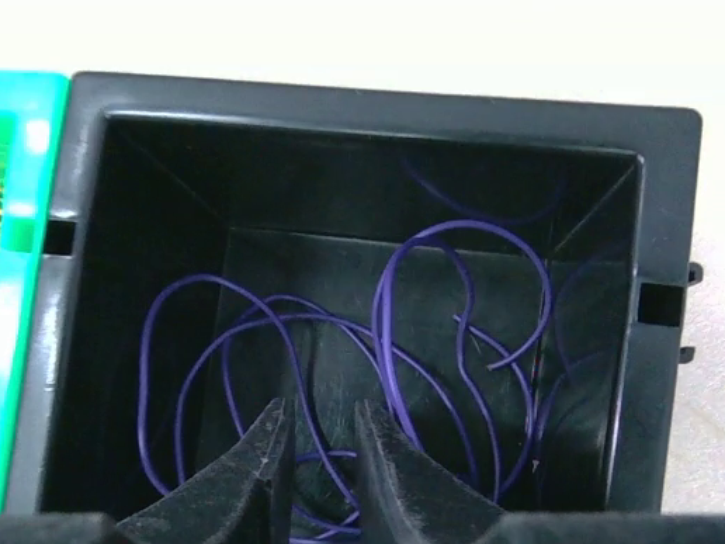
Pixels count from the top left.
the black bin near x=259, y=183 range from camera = 14.6 cm
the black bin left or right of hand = Left
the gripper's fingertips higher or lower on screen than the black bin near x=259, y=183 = Lower
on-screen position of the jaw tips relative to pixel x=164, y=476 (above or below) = Above
